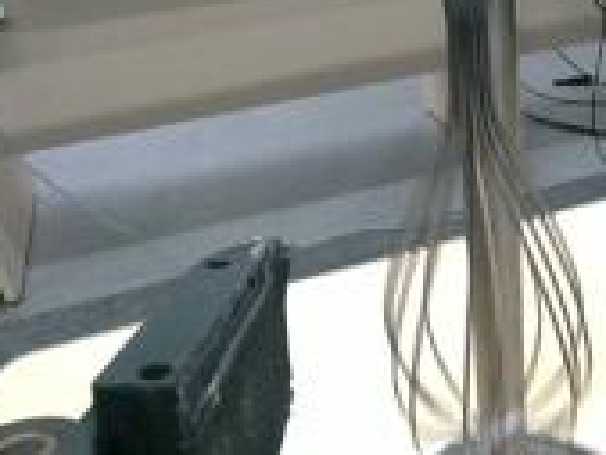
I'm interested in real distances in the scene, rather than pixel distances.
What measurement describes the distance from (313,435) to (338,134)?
1812 mm

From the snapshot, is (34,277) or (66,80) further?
(34,277)

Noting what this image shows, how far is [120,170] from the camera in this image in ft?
7.014

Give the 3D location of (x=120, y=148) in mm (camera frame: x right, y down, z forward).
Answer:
(-486, -216, 2256)

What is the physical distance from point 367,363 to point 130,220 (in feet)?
4.939

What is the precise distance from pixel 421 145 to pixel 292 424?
1.715m

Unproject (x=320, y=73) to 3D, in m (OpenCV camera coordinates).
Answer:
(0.043, -0.317, 1.619)

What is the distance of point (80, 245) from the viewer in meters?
1.886

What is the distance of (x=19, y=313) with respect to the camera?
1692mm

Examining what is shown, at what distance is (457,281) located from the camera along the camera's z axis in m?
0.501

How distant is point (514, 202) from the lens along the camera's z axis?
204mm

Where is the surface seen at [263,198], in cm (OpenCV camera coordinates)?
(-8.6, -6.9, 192.3)

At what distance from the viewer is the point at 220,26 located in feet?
5.059

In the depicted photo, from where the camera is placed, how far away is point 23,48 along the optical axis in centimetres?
150.4

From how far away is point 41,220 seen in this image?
6.601 ft

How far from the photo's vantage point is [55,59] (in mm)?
1523

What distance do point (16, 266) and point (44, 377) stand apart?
134.1 centimetres

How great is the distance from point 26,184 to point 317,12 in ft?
2.765

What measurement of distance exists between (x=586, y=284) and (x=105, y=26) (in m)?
1.231
